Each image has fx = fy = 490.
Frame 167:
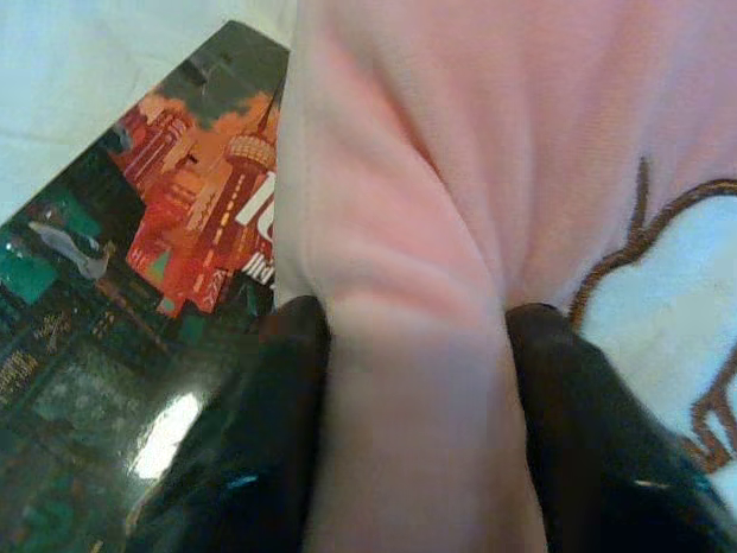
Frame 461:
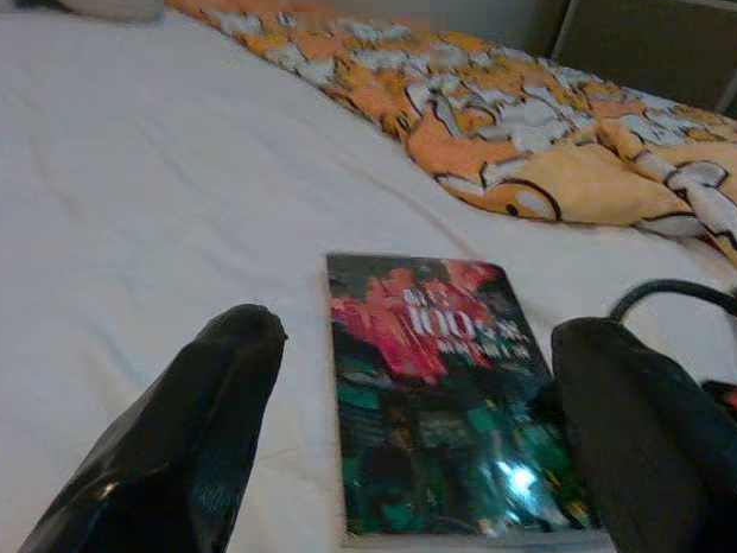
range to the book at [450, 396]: 268 millimeters
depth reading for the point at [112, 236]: 347 millimeters
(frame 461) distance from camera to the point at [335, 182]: 476 millimeters
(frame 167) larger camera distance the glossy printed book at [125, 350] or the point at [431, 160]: the glossy printed book at [125, 350]
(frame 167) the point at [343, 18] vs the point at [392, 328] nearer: the point at [392, 328]
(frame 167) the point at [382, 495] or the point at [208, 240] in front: the point at [382, 495]
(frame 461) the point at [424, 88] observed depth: 694 millimeters
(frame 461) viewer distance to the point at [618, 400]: 75 millimeters
